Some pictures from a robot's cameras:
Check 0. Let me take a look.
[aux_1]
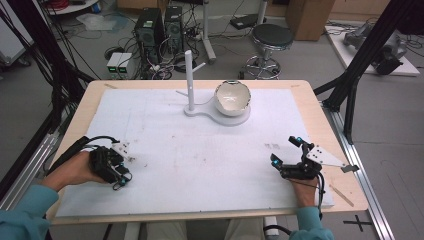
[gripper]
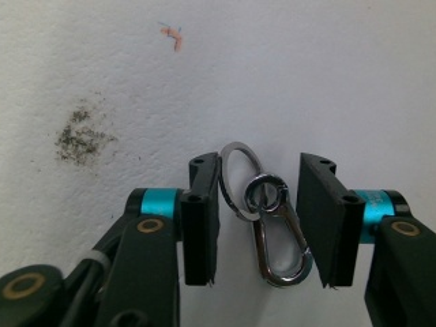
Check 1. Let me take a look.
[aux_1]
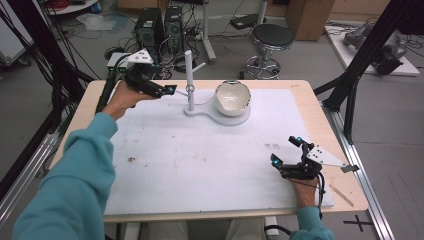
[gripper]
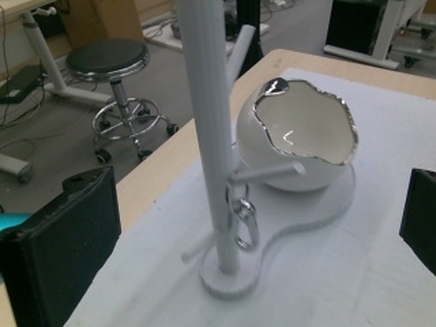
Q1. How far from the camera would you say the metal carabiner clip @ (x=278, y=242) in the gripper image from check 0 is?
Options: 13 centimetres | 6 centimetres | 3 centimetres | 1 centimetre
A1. 13 centimetres

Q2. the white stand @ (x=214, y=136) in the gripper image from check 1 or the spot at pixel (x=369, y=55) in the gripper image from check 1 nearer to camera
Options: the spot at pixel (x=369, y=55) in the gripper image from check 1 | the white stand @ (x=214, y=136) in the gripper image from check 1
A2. the white stand @ (x=214, y=136) in the gripper image from check 1

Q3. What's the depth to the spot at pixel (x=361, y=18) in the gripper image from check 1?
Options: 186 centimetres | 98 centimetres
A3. 186 centimetres

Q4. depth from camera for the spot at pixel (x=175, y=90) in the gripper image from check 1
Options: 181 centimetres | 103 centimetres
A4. 181 centimetres

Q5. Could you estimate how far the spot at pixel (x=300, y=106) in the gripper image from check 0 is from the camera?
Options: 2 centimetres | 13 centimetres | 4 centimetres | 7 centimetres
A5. 13 centimetres

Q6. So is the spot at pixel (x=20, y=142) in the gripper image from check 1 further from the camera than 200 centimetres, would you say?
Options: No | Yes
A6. No

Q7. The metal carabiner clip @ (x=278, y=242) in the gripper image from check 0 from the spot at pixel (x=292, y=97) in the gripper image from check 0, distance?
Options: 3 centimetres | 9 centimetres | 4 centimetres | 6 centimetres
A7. 6 centimetres

